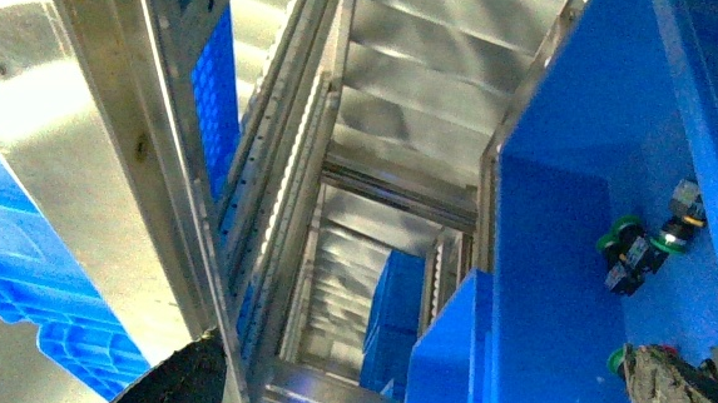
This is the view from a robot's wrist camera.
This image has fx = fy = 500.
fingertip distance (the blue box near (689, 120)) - 30.9 cm
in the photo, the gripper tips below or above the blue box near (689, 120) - below
